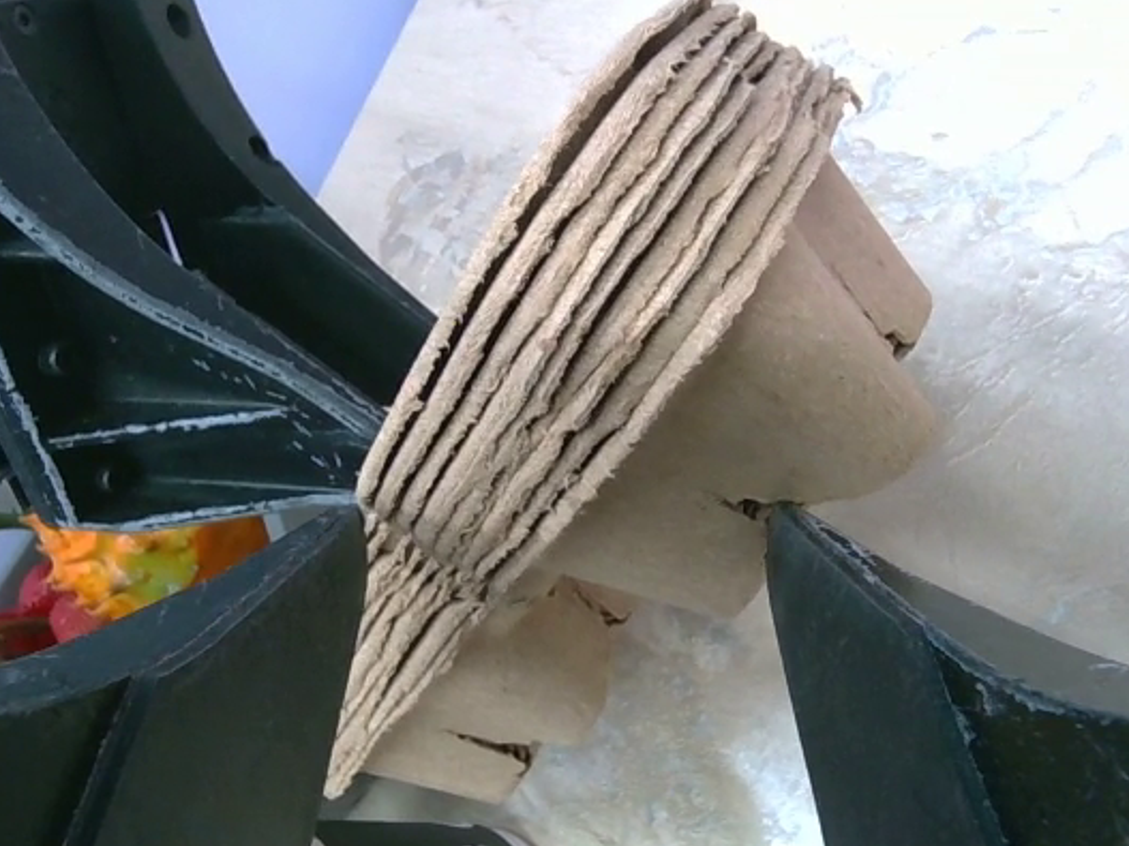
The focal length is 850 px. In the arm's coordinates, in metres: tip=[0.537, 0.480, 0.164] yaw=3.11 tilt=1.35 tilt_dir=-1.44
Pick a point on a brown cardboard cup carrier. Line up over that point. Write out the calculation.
Brown cardboard cup carrier: at (675, 326)
Spot straight below the gripper: (563, 525)
Offset right in the image ~ 0.040 m
Offset up in the image ~ 0.013 m
Image right, in the arm's axes = (cos(yaw), sin(yaw)) = (cos(3.11), sin(3.11)) = (-1.000, 0.032)
Image up, in the arm's axes = (-sin(yaw), cos(yaw)) = (-0.032, -1.000)
Move = offset right * image right + offset up * image up = 0.040 * (-1.000, 0.032) + 0.013 * (-0.032, -1.000) = (-0.040, -0.012) m
New position = tip + move = (0.537, 0.480) + (-0.040, -0.012) = (0.497, 0.468) m
Distance to move = sqrt((-0.040)**2 + (-0.012)**2) = 0.042 m
Already lined up (within 0.02 m)? 0.042 >= 0.02, so no
